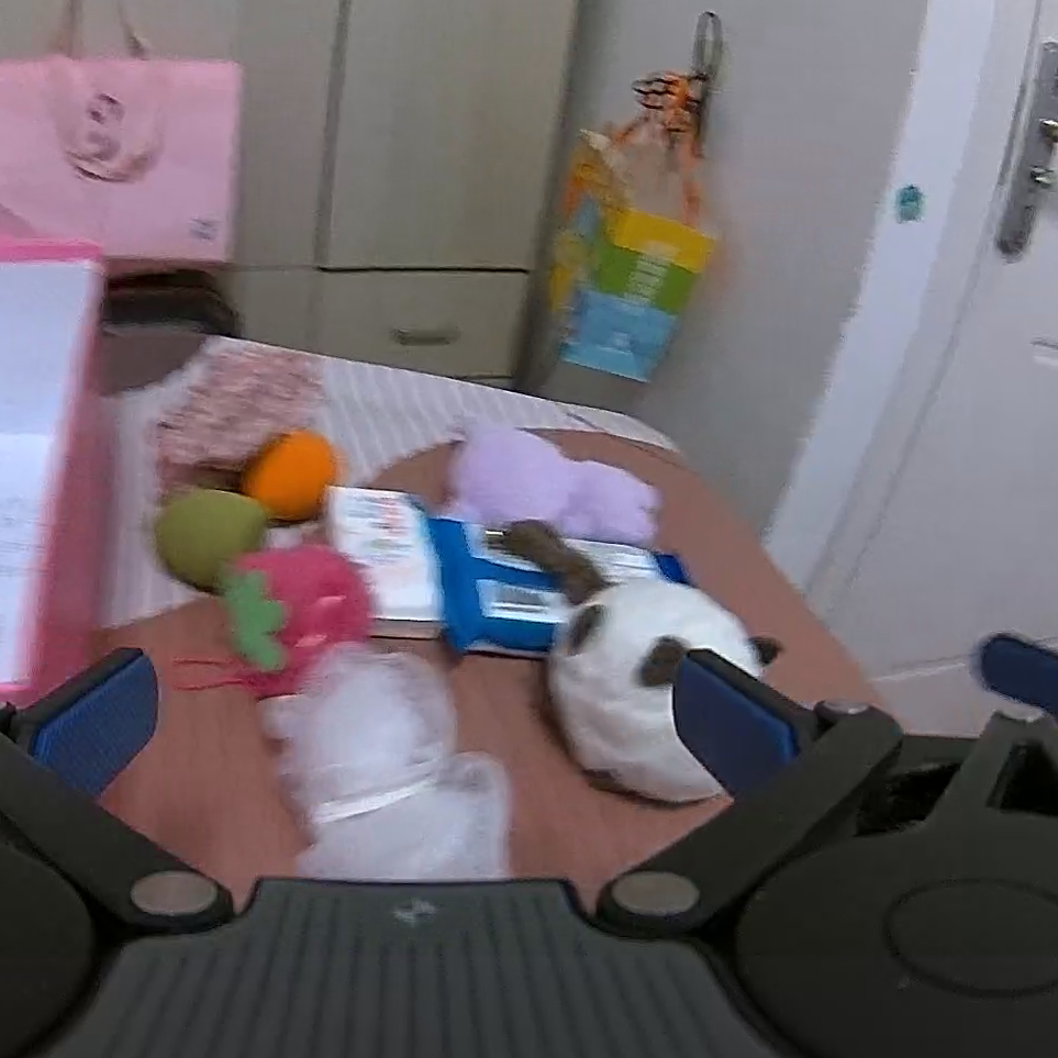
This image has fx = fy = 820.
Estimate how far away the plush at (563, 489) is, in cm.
40.8
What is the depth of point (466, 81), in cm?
106.6
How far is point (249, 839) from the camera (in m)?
0.235
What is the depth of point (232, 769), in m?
0.258
